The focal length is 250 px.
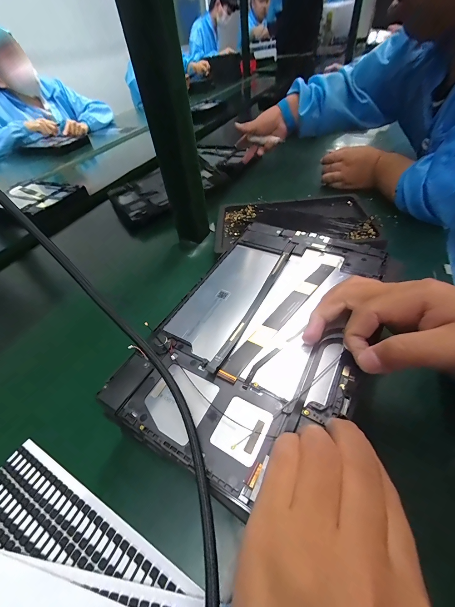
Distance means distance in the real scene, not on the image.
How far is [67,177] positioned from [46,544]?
148.5 cm

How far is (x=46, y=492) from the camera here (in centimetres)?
20.9

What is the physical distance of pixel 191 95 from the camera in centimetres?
180.3

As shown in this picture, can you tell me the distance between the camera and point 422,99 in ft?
1.32

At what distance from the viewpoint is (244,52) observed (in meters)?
1.71

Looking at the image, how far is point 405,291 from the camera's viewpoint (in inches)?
5.92

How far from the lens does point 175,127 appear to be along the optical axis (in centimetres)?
31.7

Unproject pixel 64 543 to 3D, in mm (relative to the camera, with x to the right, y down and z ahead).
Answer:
(-119, 176, 187)

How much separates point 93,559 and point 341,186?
0.62 meters

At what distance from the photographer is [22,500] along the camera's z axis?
0.21 m

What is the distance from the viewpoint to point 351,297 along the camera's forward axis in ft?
0.57

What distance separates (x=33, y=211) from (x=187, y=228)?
0.40m

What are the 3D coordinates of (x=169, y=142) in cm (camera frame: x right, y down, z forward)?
(-7.5, -20.8, 32.9)

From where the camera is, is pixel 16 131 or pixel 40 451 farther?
pixel 16 131

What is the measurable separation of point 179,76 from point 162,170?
105 millimetres

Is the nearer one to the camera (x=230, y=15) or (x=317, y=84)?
(x=317, y=84)

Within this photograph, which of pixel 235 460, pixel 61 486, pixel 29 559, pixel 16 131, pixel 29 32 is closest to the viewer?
pixel 235 460

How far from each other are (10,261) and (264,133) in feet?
2.73

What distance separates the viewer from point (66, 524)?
0.19m

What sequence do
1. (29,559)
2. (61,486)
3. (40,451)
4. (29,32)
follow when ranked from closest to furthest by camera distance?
1. (29,559)
2. (61,486)
3. (40,451)
4. (29,32)

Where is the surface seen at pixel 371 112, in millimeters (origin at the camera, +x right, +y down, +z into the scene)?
(282, -374, 500)

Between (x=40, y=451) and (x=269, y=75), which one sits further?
(x=269, y=75)

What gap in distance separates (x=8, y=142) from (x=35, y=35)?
0.98 meters
